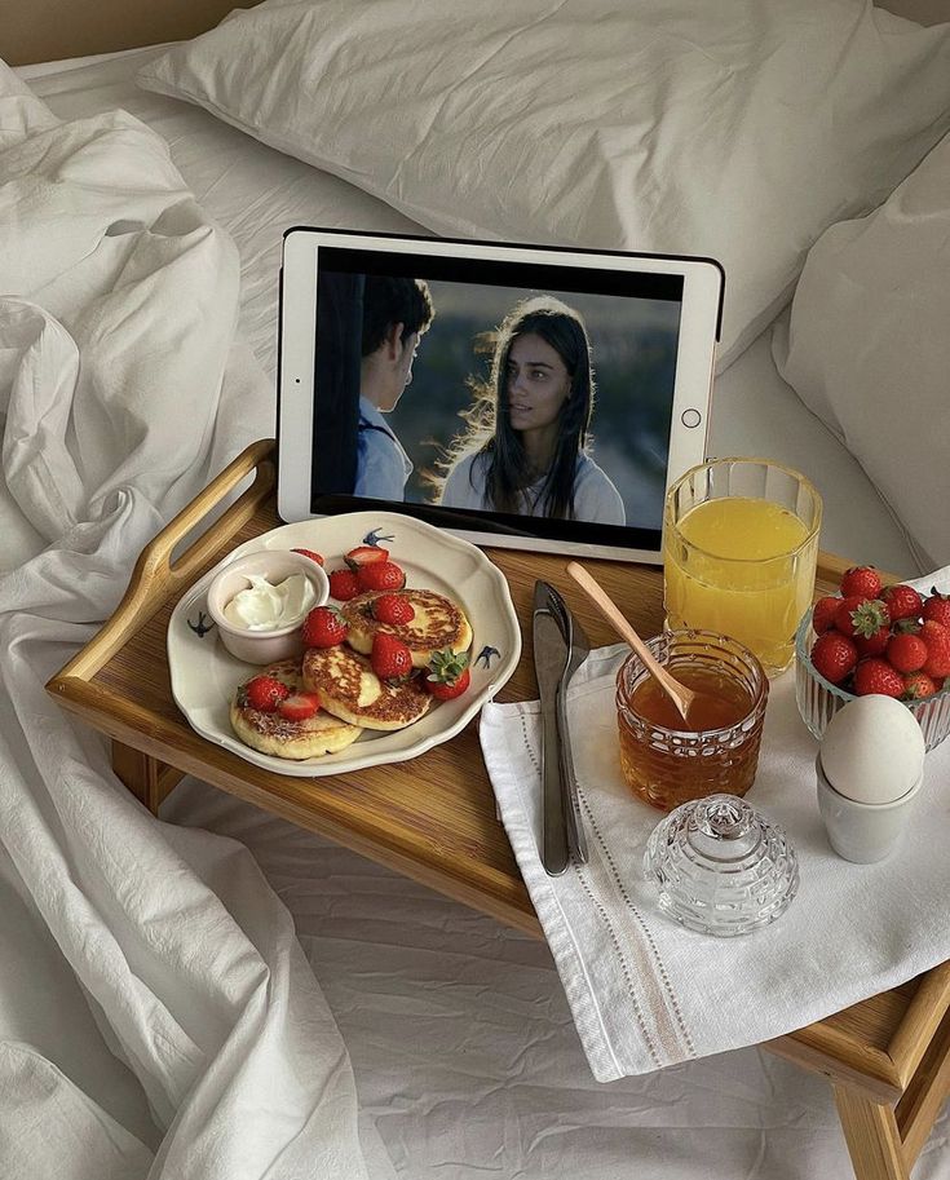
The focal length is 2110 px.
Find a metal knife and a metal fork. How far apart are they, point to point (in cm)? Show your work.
Metal knife: at (551, 743), depth ≈ 108.9 cm
Metal fork: at (566, 754), depth ≈ 108.0 cm
Gap in the image plane ≈ 0.9 cm
Depth gap = 108.9 - 108.0 = 0.9 cm
Total distance = √(gap in the image plane² + depth gap²) = √(0.9² + 0.9²) = 1.3 cm
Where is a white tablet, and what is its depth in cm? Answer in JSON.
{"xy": [491, 387], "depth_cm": 120.5}
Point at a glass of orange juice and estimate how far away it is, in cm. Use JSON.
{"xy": [741, 555], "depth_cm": 112.8}
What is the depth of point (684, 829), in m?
1.020
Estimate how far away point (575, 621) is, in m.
1.167
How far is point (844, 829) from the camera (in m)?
1.014
